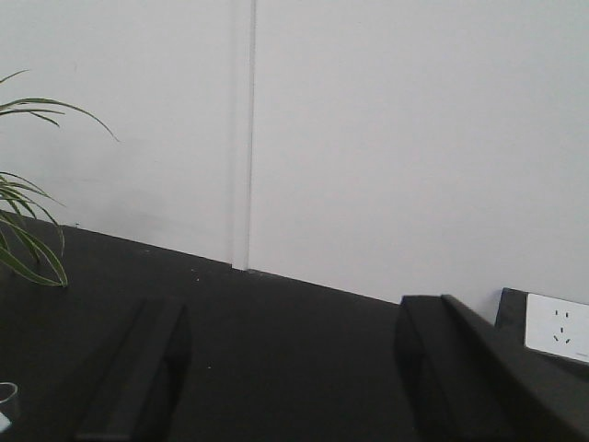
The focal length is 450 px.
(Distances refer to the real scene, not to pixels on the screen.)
The distance from pixel 176,99 to pixel 306,394 is 21.8 inches.
Seen from the camera, pixel 551,133 lies at a depth of 24.0 inches.
The camera depth at pixel 306,394 is 20.7 inches.
Pixel 537,137 lies at a distance from pixel 6,157 of about 41.7 inches.
Comparing pixel 461,38 with pixel 6,157, the object at greater depth is pixel 6,157.
Comparing pixel 176,99 and pixel 472,362, the smaller distance from the camera belongs to pixel 472,362.
As far as I can tell, pixel 537,137 is 24.3 inches from the camera.
Measured point to point, pixel 551,133 and pixel 472,362 are 24.4 inches apart.
